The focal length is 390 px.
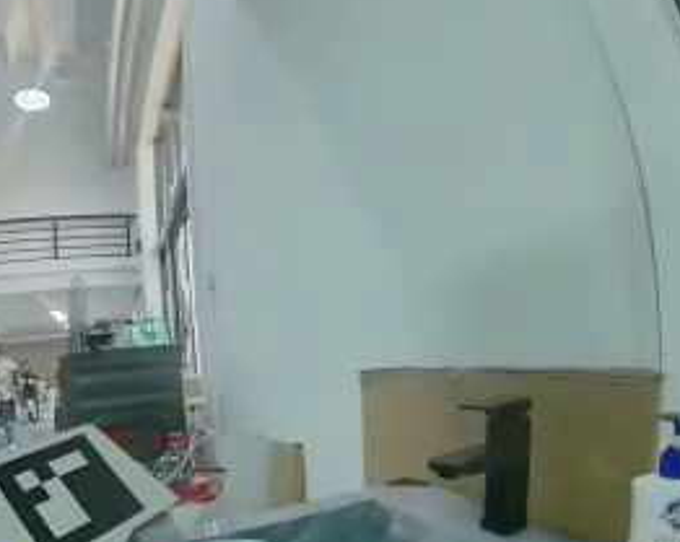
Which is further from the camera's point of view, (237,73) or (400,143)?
(237,73)

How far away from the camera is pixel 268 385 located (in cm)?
145.5

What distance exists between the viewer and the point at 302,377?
4.048 feet

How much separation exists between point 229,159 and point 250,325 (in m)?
0.88

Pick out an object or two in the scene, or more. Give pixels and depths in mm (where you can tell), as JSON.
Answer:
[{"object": "soap dispenser", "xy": [657, 517]}, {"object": "black faucet", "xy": [502, 457], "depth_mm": 438}]

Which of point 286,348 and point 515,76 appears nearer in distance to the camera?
point 515,76

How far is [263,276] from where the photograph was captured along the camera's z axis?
1562mm

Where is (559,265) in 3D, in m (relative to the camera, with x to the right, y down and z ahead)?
(0.316, -0.021, 0.562)

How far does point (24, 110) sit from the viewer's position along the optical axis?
374.7 centimetres

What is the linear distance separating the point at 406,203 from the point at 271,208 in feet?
2.51

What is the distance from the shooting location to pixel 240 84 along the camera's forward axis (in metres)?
1.88

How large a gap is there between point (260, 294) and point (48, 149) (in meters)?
4.15

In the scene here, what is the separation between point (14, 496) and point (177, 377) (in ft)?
4.69

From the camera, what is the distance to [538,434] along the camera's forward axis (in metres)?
0.49

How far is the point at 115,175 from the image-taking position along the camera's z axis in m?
4.45

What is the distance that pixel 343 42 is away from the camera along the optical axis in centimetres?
110.0

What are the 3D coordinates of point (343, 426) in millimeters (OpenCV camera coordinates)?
(19, 414, 1005)

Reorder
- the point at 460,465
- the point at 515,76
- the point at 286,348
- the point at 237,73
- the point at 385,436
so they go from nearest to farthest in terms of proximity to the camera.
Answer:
the point at 460,465 → the point at 515,76 → the point at 385,436 → the point at 286,348 → the point at 237,73
